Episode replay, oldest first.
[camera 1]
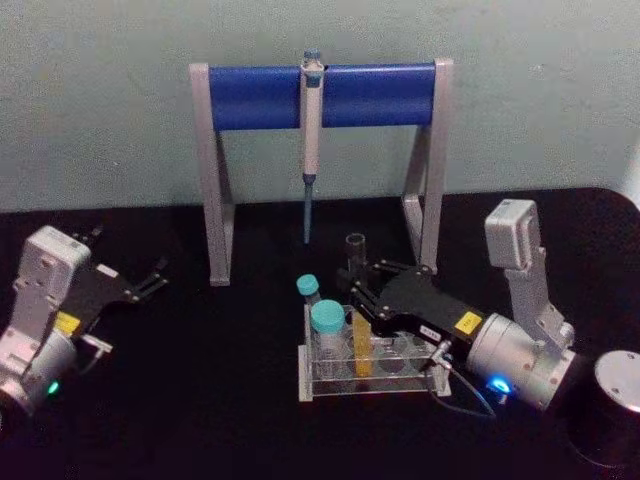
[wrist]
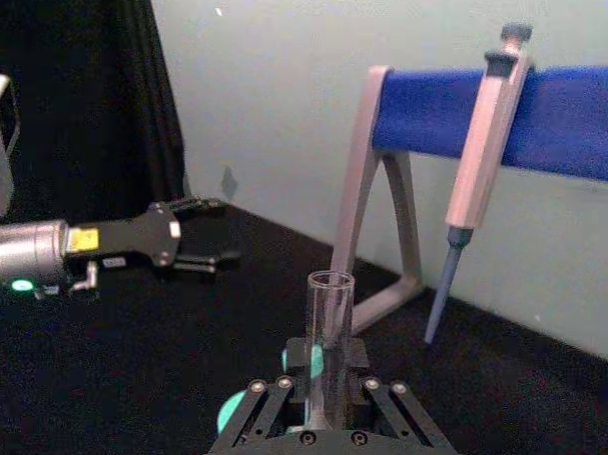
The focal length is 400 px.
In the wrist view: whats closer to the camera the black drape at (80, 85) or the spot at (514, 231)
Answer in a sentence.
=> That's the spot at (514, 231).
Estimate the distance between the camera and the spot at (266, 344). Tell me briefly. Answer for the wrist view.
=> About 423 mm from the camera.
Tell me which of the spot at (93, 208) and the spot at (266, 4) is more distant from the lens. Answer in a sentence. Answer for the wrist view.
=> The spot at (93, 208) lies farther out.
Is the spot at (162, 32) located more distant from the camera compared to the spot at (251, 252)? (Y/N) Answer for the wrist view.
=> Y
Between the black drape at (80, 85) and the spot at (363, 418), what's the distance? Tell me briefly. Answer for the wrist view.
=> Looks like 960 mm.
